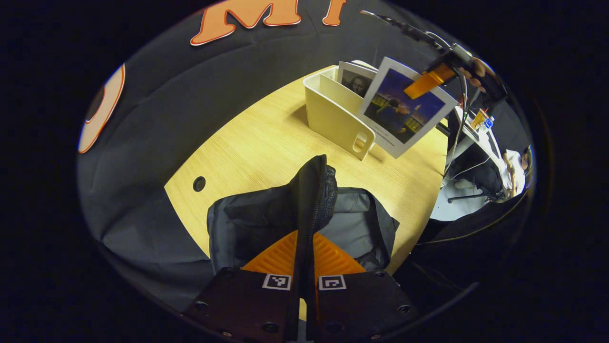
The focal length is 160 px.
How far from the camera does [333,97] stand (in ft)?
1.30

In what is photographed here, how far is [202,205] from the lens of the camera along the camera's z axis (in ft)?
1.28

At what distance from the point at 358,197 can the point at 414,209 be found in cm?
21.7

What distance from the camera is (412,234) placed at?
1.095 feet

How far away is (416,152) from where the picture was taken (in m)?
0.44

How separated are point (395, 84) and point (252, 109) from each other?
515 millimetres

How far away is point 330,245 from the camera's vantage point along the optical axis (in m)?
0.11

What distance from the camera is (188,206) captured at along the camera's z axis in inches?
15.29

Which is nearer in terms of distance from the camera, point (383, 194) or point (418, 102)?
point (418, 102)

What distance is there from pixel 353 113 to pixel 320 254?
429 millimetres

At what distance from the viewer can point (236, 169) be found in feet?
1.43

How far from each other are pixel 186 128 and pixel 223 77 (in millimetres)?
219

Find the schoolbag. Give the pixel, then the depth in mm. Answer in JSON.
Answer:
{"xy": [267, 219], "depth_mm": 312}

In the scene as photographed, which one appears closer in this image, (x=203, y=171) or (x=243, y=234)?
(x=243, y=234)

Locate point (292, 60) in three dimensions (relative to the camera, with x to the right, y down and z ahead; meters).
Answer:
(-0.041, -0.544, 0.460)

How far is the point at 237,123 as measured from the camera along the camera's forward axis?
0.51 meters

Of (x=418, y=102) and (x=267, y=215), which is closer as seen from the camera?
(x=418, y=102)

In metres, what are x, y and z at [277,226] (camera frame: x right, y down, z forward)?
(-0.055, 0.124, 0.306)
